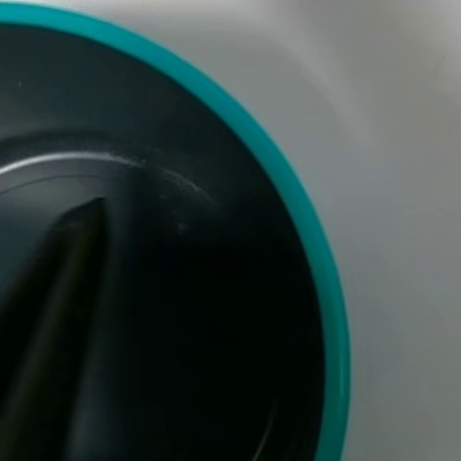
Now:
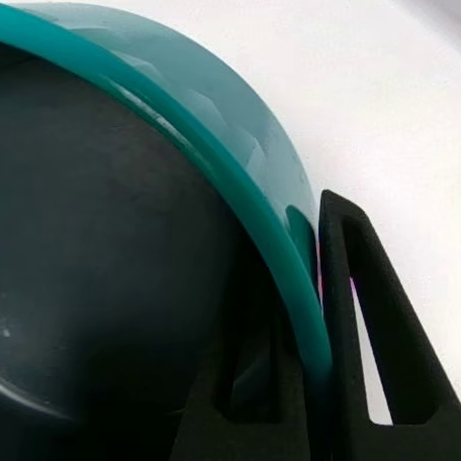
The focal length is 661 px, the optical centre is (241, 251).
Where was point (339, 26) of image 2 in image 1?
out of view
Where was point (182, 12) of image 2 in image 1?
out of view
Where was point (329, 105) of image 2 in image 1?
out of view
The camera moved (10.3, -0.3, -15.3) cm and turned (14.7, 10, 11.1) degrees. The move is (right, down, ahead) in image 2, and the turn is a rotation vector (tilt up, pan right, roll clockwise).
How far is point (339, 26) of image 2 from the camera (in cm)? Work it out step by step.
In image 1: out of view, so can't triangulate
Depth ≈ 44.4 cm
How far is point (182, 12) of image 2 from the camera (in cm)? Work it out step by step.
In image 1: out of view, so can't triangulate
Depth ≈ 43.8 cm
